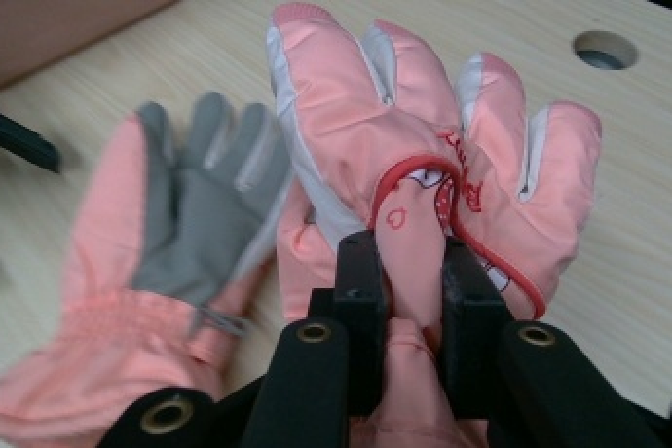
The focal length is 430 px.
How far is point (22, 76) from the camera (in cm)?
32.8
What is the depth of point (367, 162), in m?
0.103
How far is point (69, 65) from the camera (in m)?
0.338
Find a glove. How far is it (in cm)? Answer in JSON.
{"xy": [174, 236], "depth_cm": 21.4}
